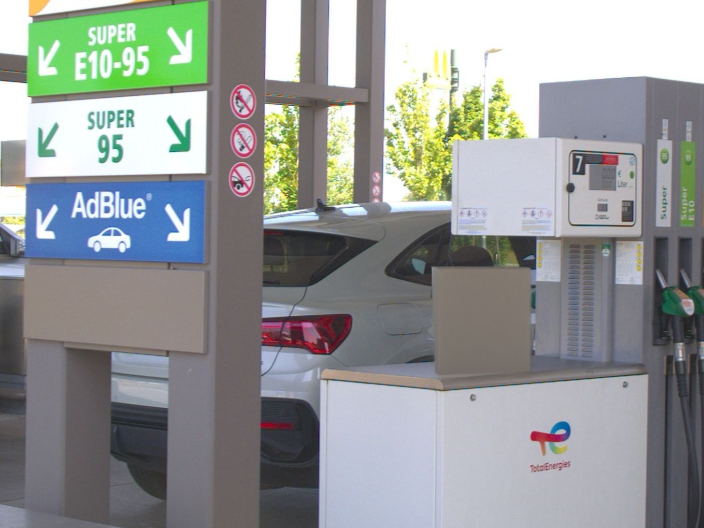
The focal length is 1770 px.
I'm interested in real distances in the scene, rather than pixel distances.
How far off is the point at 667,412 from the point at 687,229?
709 millimetres

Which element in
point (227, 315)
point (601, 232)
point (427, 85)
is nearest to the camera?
point (227, 315)

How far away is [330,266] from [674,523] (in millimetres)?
2007

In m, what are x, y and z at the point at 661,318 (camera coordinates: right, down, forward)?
(1.18, 0.21, 6.82)

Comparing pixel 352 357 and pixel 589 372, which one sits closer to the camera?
pixel 589 372

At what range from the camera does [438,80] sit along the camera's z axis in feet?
133

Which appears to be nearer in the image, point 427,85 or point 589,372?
point 589,372

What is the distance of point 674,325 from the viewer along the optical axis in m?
6.86

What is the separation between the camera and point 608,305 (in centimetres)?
693

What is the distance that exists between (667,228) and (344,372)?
165cm

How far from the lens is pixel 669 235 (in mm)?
6832

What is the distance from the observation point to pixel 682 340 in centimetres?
684

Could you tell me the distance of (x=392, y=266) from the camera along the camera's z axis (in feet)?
26.7

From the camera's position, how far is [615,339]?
271 inches

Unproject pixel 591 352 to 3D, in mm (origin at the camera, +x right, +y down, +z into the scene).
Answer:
(934, 343, 6946)

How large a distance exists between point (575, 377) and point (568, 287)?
48 cm

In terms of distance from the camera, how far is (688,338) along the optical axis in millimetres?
6898

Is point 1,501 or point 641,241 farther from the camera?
point 1,501

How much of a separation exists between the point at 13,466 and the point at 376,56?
6372mm

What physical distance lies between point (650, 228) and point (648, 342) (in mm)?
465

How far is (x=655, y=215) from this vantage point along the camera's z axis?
6733mm

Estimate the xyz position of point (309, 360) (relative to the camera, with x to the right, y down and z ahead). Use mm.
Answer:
(-186, 414, 7685)

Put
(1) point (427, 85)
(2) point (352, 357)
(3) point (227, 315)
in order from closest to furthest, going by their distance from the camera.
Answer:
1. (3) point (227, 315)
2. (2) point (352, 357)
3. (1) point (427, 85)
